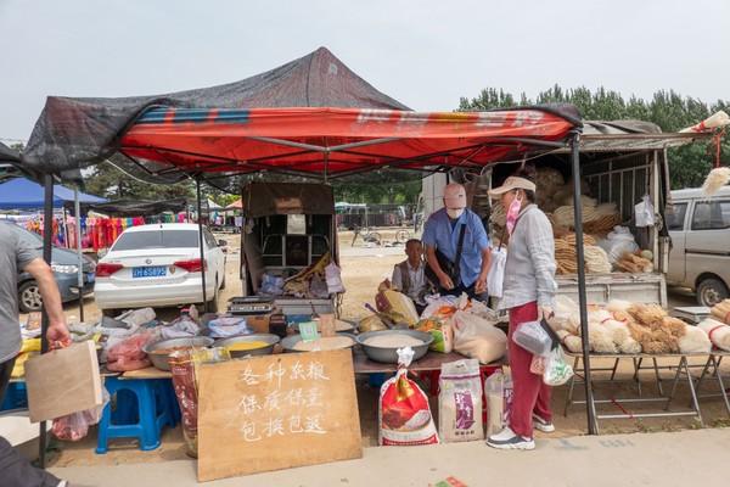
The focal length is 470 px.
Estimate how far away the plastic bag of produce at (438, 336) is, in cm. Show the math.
Opposite edges: (417, 329), (452, 329)
True size ≈ 27.3 cm
Size in pixels = 452 - 417 = 35 px
Distance from the camera = focal length × true size / size in pixels = 470 × 27.3 / 35 = 366.6 cm
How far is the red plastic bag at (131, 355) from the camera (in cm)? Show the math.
Opposite edges: (106, 361), (149, 362)
True size ≈ 31.9 cm
Size in pixels = √((149 - 106)² + (362 - 361)²) = 43 px
Distance from the camera = focal length × true size / size in pixels = 470 × 31.9 / 43 = 348.7 cm
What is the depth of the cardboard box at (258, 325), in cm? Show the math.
Opposite edges: (246, 322), (270, 322)
True size ≈ 21.1 cm
Size in pixels = 270 - 246 = 24 px
Distance from the camera = focal length × true size / size in pixels = 470 × 21.1 / 24 = 413.2 cm
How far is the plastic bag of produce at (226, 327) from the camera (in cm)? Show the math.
Opposite edges: (207, 329), (247, 325)
True size ≈ 34.6 cm
Size in pixels = √((247 - 207)² + (329 - 325)²) = 40 px
Distance from the camera = focal length × true size / size in pixels = 470 × 34.6 / 40 = 406.6 cm
